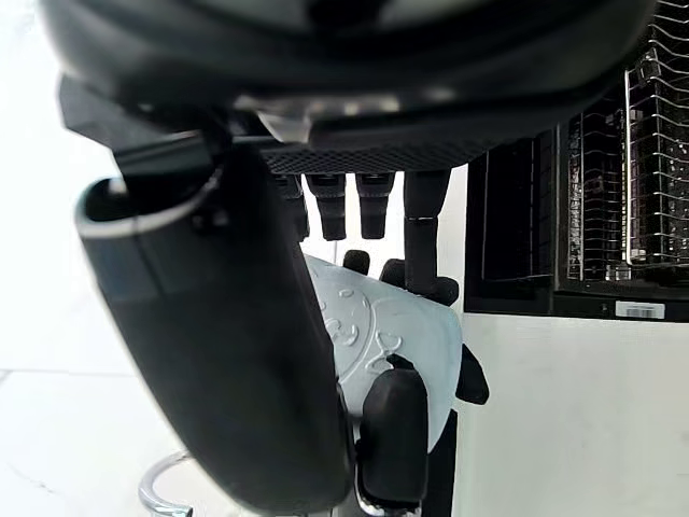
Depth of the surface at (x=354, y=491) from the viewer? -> 4.6 in
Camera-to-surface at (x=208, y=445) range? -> 2.6 in
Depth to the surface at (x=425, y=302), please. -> 5.7 in
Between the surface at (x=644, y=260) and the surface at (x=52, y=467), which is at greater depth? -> the surface at (x=52, y=467)
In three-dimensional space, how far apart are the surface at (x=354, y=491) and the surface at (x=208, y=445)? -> 2.9 in
